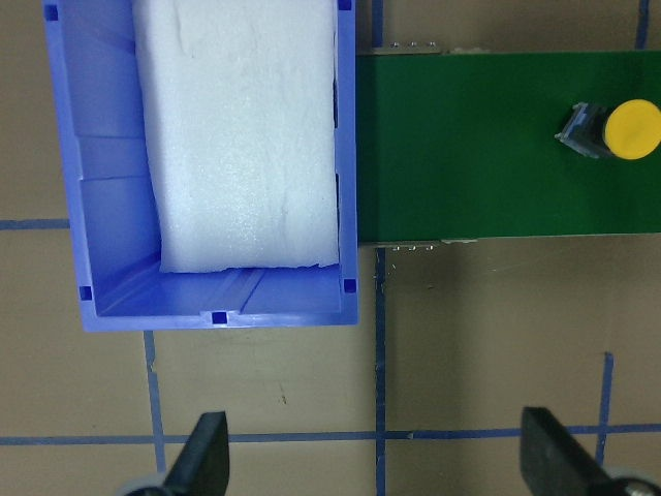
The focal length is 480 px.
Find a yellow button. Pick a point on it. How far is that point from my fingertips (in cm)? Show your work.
Where the fingertips would meet: pixel (370, 421), depth ≈ 16.0 cm
Yellow button: pixel (632, 133), depth ≈ 32.0 cm
Ahead = object depth - fingertip depth = 32.0 - 16.0 = 16.0 cm
Right of the fingertips ≈ 18.8 cm
Down from the fingertips ≈ -13.5 cm
Distance = √(ahead² + right² + down²) = √(16.0² + 18.8² + (-13.5)²) = 28.1 cm
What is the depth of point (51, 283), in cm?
48.5
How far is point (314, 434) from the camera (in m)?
0.519
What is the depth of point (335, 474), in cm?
52.9
